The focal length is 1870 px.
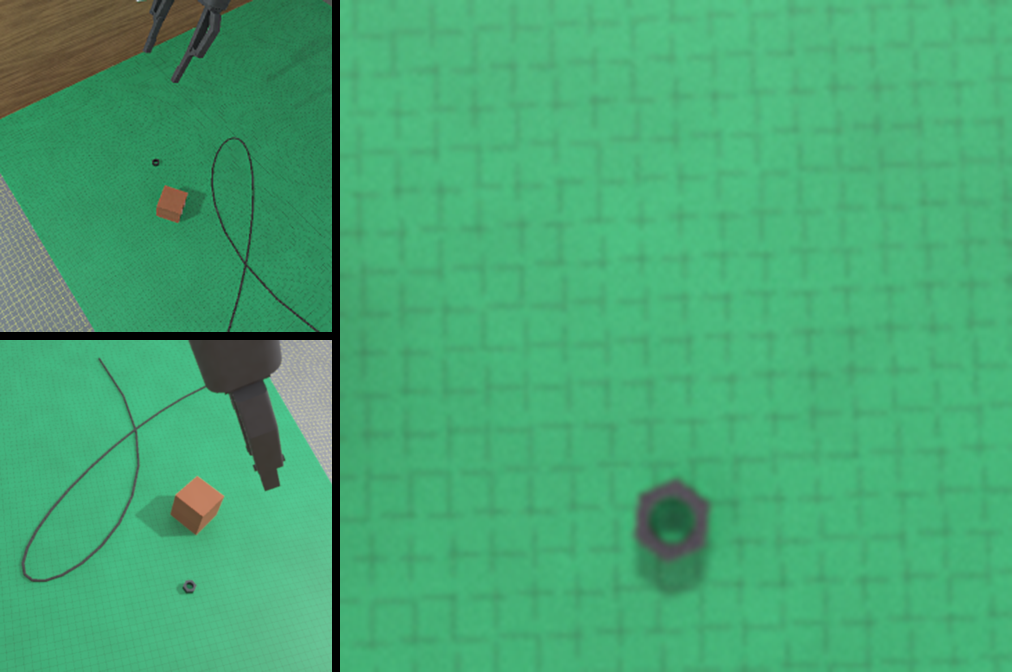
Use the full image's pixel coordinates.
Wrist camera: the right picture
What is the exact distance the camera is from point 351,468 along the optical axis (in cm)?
42.8

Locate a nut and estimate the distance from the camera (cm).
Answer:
(679, 545), 41.8 cm

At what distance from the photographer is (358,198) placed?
1.409ft

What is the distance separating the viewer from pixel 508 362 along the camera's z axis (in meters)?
0.428

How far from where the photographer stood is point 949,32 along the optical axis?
42.7cm

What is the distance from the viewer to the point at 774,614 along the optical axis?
16.75 inches

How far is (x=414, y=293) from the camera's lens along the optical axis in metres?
0.429
